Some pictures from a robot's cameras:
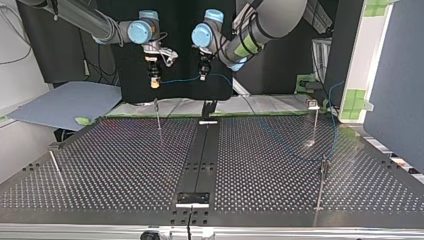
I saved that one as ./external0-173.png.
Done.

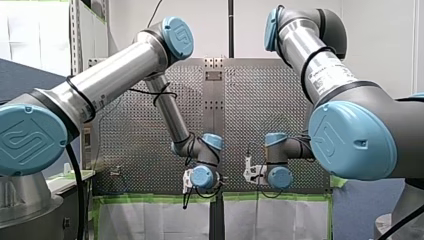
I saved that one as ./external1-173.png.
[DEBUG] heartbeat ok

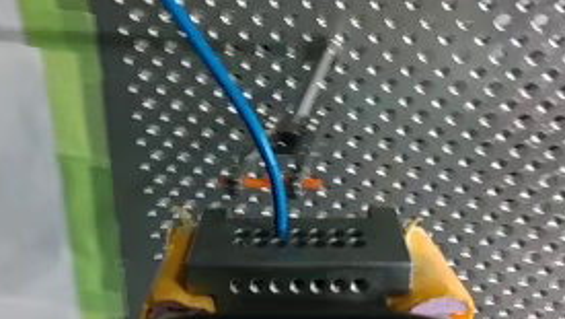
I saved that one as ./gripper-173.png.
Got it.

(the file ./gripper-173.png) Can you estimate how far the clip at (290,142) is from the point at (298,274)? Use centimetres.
about 16cm
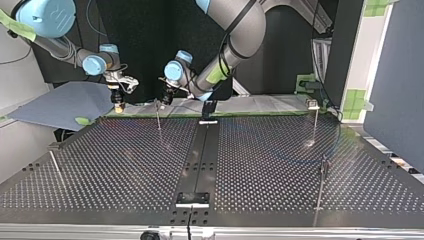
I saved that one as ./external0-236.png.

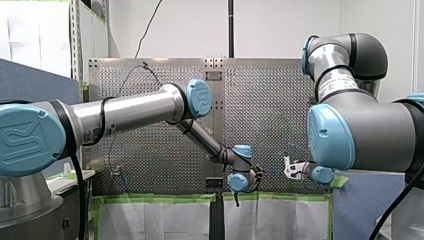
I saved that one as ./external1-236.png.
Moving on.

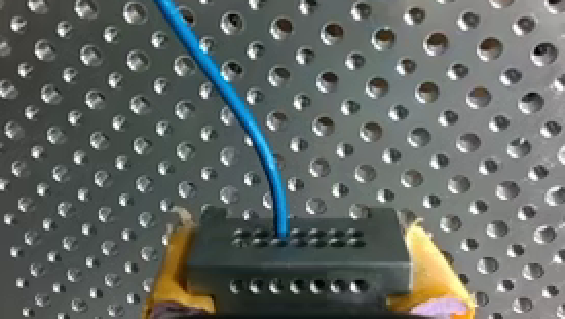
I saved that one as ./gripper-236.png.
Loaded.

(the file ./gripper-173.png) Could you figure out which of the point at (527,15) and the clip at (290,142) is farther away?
the point at (527,15)
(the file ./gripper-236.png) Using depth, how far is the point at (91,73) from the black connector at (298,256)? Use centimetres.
about 18cm
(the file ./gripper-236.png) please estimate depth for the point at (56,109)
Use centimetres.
about 28cm
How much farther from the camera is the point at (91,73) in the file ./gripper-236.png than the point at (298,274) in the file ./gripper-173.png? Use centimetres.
15cm
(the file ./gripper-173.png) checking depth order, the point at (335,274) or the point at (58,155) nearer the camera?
the point at (335,274)
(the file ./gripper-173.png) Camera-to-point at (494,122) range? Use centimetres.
about 38cm
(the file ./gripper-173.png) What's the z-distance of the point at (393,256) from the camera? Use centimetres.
about 12cm
